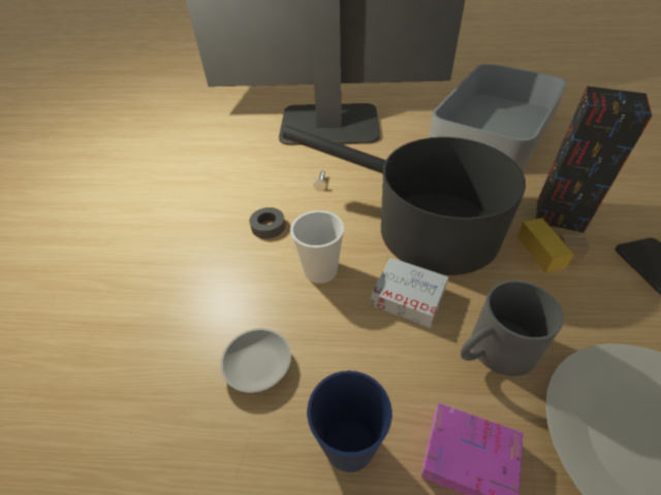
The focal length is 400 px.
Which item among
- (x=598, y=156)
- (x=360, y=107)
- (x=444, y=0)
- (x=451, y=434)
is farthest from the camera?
(x=360, y=107)

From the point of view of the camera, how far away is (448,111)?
2.841 ft

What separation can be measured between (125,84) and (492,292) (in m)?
1.114

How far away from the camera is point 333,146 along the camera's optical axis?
0.614 meters

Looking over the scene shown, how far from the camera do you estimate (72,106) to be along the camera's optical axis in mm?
1023

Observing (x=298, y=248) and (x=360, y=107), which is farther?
(x=360, y=107)

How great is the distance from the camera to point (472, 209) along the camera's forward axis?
687mm

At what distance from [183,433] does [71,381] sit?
17.0 cm

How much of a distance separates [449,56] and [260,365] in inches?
27.07

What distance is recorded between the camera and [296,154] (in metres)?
0.834

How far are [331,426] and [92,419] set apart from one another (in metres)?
0.278

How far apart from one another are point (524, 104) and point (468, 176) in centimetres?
40.9

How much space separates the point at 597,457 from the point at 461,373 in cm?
15.2

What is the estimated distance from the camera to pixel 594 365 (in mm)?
472

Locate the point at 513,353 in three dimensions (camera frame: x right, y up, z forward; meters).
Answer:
(0.205, -0.118, 0.447)

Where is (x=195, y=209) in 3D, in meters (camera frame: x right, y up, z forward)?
(-0.243, 0.068, 0.719)

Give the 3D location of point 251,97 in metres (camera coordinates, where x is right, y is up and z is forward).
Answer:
(-0.203, 0.385, 1.024)

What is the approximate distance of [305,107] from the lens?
95.4cm

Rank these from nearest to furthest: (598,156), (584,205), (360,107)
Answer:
(598,156) → (584,205) → (360,107)

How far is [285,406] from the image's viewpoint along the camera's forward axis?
0.465m

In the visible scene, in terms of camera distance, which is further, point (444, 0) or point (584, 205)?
point (444, 0)

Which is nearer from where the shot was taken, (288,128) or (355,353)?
(355,353)

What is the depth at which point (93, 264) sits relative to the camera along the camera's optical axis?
2.081 feet
